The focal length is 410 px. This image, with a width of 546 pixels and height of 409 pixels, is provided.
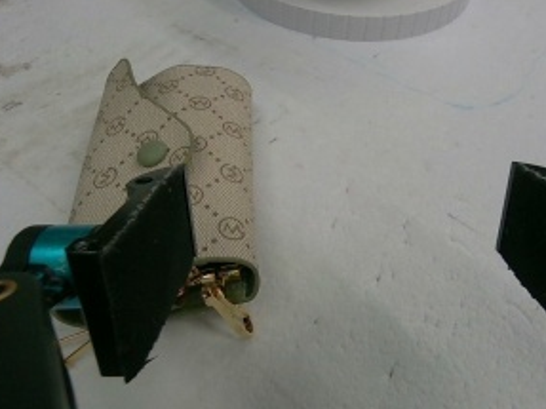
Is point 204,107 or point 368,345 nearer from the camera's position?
point 368,345

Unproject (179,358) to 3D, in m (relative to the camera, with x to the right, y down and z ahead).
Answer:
(-0.029, 0.048, 0.130)

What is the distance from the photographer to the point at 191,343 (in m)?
0.133

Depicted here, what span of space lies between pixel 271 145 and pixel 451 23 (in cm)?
15.5

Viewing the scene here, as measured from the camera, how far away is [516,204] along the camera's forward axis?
0.096 meters

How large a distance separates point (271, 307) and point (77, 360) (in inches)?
2.35

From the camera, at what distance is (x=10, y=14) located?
25.5 cm

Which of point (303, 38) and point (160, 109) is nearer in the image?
point (160, 109)

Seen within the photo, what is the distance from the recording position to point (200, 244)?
0.124 m

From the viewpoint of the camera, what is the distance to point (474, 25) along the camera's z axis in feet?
0.818

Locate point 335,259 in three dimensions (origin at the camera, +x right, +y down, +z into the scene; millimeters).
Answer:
(23, 20, 151)

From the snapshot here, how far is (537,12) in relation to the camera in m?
0.259

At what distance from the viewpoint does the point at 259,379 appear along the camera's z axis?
0.126 m

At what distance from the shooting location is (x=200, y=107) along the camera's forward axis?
16.4 cm

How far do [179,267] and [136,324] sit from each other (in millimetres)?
20

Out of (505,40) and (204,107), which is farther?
(505,40)

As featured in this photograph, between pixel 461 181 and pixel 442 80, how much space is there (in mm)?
72
